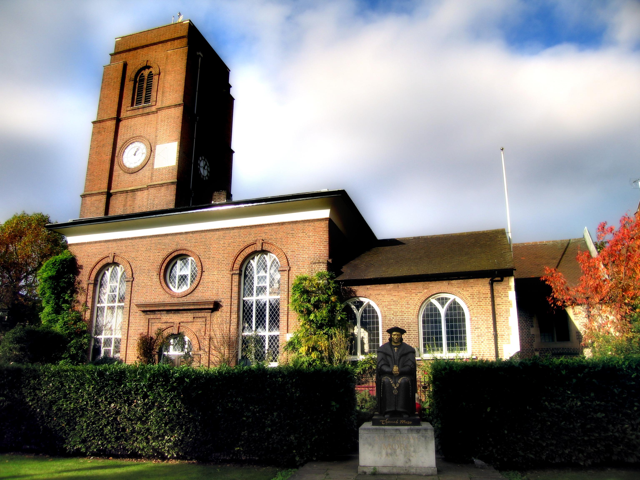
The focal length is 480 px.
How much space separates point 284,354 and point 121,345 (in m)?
7.25

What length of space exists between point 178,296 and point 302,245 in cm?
555

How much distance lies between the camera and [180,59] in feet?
81.0

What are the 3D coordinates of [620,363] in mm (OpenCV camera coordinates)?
(5849, 2408, 9344)

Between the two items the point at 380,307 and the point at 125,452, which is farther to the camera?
the point at 380,307

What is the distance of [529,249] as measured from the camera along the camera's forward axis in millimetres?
24781

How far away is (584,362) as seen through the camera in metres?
9.51

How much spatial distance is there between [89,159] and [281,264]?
13258 millimetres

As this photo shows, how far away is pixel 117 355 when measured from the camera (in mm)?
20016

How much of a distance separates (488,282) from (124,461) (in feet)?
39.4

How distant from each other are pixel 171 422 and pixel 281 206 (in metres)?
9.80

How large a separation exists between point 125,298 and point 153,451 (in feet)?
35.7

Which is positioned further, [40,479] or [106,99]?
[106,99]

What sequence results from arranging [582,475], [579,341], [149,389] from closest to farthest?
[582,475]
[149,389]
[579,341]

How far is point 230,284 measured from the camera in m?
18.6

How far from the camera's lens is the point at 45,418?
37.3 ft

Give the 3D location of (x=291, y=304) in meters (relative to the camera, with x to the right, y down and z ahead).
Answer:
(-1.01, 2.30, 17.23)

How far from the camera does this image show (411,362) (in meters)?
9.48

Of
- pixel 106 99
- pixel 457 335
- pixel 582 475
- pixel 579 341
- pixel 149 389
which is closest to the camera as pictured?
pixel 582 475

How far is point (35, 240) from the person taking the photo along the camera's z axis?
34.2 m

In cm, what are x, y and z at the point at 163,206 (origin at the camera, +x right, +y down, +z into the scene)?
(-723, -154, 2214)

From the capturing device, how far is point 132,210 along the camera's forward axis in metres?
22.9

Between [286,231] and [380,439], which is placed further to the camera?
[286,231]
